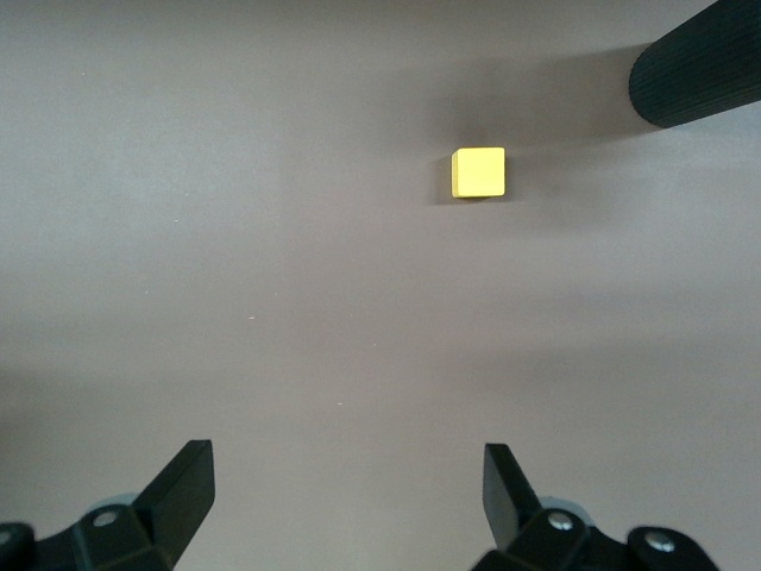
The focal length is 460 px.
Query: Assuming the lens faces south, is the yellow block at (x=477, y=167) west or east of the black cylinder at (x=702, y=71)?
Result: east
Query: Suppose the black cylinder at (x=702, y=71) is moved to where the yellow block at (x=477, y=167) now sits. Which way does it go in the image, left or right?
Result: left
